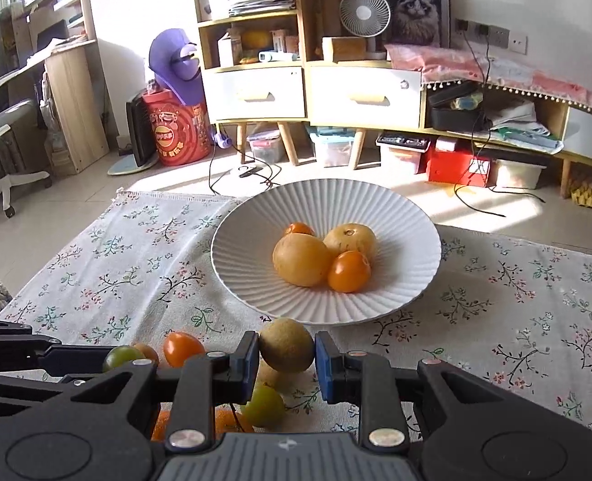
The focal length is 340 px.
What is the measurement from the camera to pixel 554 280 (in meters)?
0.284

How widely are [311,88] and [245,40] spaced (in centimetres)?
34.5

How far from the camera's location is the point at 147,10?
4.007 ft

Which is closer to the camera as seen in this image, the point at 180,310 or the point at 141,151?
the point at 180,310

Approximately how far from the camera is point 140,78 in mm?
1456

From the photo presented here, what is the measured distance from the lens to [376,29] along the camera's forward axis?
965 mm

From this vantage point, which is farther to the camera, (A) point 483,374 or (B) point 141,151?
(B) point 141,151

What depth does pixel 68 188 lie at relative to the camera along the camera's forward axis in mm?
1411

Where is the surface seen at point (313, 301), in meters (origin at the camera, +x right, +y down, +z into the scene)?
(0.014, 0.049, 0.271)

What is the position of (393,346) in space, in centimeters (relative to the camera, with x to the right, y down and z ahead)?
(7.6, 8.1, 24.6)

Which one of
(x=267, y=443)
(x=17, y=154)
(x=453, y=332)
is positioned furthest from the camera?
(x=17, y=154)

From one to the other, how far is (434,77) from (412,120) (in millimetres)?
172

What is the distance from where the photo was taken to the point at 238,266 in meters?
0.296

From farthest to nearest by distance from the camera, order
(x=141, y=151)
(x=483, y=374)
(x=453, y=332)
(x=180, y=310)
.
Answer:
1. (x=141, y=151)
2. (x=180, y=310)
3. (x=453, y=332)
4. (x=483, y=374)

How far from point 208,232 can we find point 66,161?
1.660m

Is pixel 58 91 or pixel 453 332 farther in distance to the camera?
pixel 58 91

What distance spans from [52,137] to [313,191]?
1.782m

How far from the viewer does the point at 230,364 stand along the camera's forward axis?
0.328 ft

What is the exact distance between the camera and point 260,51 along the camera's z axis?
1.108m

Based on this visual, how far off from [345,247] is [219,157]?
121.0 centimetres

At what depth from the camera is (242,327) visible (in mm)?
276

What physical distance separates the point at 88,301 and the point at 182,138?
1174 mm

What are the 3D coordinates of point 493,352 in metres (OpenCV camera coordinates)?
(0.160, 0.088, 0.229)
